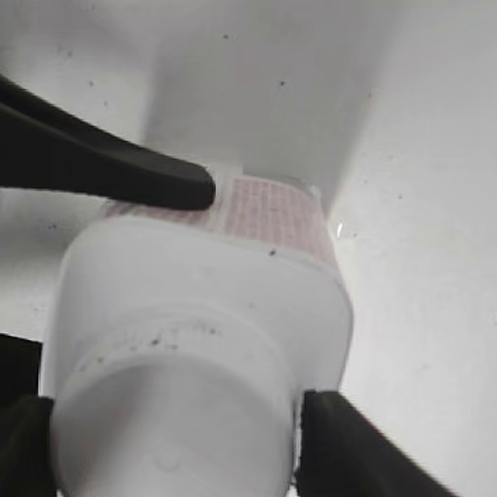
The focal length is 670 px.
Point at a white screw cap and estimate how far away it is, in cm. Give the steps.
Location: (172, 458)
Edges: (52, 441), (290, 467)
Size in the image = sqrt((290 - 52)^2 + (467 - 441)^2) = 239 px
True size: about 3.7 cm
Depth = focal length * true size / size in the image = 670 * 3.7 / 239 = 10.4 cm
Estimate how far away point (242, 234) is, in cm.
12.5
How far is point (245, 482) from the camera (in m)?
0.102
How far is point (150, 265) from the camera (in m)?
0.119
